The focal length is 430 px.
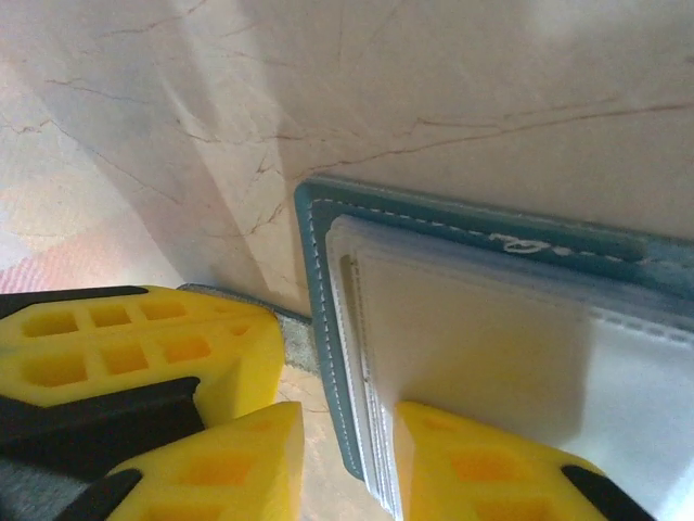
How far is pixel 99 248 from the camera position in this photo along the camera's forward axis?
171 millimetres

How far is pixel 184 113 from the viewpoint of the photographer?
9.5 cm

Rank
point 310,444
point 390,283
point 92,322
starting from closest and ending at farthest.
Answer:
point 390,283, point 92,322, point 310,444

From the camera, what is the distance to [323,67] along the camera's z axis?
0.226 feet

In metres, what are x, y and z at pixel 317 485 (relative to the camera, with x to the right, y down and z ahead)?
(-0.010, 0.092, 0.175)

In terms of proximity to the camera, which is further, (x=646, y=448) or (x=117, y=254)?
(x=117, y=254)

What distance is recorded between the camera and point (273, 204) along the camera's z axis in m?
0.09

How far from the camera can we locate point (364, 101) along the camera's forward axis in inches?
2.67

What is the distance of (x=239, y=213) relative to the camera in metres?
0.10

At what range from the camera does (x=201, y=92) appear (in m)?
0.09

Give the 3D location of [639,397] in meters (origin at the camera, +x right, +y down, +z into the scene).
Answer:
(0.041, 0.019, 0.058)

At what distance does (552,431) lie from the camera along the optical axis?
0.07 meters

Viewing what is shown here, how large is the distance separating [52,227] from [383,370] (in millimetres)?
177

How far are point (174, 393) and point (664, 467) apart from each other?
80 millimetres

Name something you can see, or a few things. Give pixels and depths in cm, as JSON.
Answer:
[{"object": "credit cards", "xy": [466, 337], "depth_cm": 7.0}]

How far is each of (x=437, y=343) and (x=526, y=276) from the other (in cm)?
2.1

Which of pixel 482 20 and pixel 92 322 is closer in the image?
pixel 482 20

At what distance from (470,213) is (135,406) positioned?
0.07 m
